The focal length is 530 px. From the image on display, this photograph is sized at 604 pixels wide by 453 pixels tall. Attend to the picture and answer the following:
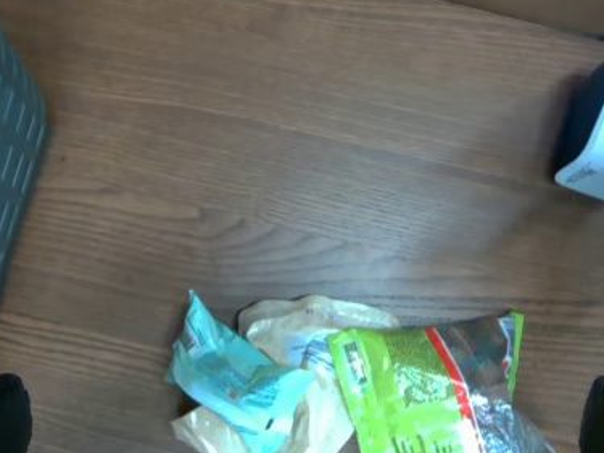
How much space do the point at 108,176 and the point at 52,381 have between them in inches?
7.01

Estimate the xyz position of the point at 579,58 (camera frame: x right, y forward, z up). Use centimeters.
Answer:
(27.2, 51.0, 16.5)

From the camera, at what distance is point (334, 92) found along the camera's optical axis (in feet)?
1.59

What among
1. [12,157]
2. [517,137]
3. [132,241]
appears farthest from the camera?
[517,137]

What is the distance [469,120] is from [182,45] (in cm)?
27.6

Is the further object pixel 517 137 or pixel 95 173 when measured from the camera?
pixel 517 137

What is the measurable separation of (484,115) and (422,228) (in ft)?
0.41

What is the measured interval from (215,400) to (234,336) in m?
0.05

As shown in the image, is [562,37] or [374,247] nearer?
[374,247]

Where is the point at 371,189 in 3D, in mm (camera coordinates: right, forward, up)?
(63, 474, 34)

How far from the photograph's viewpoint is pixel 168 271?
451 millimetres

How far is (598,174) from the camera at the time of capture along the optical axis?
17.61 inches

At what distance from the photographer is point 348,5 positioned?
498mm

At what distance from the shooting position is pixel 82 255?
1.467 ft

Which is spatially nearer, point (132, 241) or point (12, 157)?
point (12, 157)

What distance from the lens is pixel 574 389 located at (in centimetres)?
46.4

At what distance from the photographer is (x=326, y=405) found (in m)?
0.40

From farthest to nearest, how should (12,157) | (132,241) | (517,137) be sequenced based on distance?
(517,137)
(132,241)
(12,157)

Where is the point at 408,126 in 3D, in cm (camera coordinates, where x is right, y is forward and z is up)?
(9.9, 48.6, 9.3)

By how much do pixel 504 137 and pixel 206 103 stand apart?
0.917 ft

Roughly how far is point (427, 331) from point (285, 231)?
0.15 metres

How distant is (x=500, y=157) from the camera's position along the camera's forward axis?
48.9 cm

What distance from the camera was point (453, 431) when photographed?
392 mm
